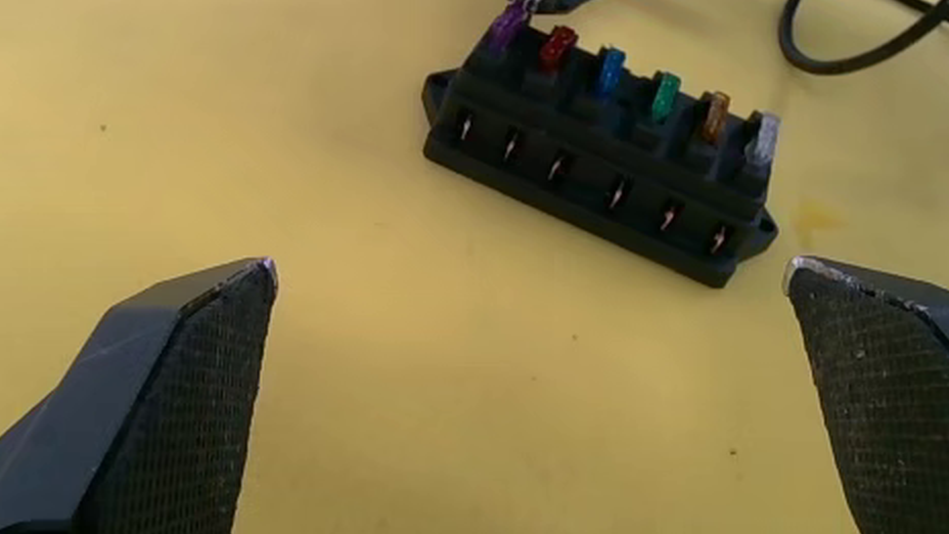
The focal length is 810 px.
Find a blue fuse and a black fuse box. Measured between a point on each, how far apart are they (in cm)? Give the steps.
Blue fuse: pixel (612, 58), depth ≈ 22.9 cm
Black fuse box: pixel (567, 136), depth ≈ 22.5 cm
Offset across the image ≈ 2.6 cm
Depth offset = 22.9 - 22.5 = 0.4 cm
Total distance = sqrt(offset across the image^2 + depth offset^2) = sqrt(2.6^2 + 0.4^2) = 2.6 cm
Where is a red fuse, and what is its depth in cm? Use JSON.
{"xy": [563, 37], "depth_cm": 22.8}
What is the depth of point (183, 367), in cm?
7.3
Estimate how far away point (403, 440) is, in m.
0.182
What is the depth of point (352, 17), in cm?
28.7
